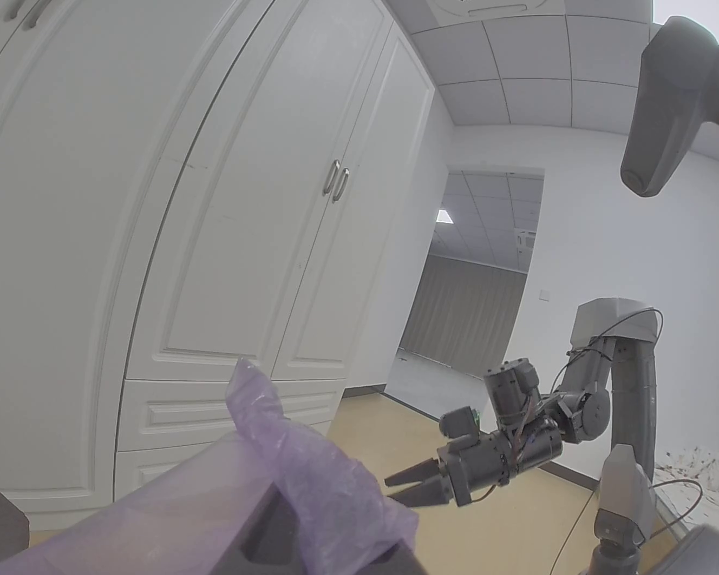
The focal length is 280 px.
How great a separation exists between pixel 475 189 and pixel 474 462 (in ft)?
14.333

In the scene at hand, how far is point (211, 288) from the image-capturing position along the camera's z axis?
548mm

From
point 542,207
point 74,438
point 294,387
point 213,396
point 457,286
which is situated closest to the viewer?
point 74,438

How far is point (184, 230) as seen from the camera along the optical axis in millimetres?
476

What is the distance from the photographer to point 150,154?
0.389 metres

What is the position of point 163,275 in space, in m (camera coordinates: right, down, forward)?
(-0.370, -0.030, 0.456)

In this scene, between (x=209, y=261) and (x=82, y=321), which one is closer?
(x=82, y=321)

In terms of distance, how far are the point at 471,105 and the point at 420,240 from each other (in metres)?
1.456

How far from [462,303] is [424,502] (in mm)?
5189

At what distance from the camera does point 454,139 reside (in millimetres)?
2820

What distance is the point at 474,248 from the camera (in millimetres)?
5392

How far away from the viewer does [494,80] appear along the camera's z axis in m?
2.038

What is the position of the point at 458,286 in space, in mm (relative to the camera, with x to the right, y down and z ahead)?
(1849, -36, 5201)

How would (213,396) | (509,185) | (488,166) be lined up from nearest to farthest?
(213,396)
(488,166)
(509,185)

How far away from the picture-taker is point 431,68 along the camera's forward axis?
2164mm

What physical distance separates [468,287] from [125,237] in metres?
5.384

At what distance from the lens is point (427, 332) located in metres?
5.029

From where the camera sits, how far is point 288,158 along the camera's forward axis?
64.1cm

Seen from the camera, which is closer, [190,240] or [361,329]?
[190,240]

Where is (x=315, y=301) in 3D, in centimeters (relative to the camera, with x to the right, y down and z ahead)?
(-13.1, 4.0, 82.9)

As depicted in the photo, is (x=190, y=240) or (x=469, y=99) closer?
(x=190, y=240)

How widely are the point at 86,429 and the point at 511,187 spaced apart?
4.475m

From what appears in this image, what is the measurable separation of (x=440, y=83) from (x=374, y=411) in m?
2.962
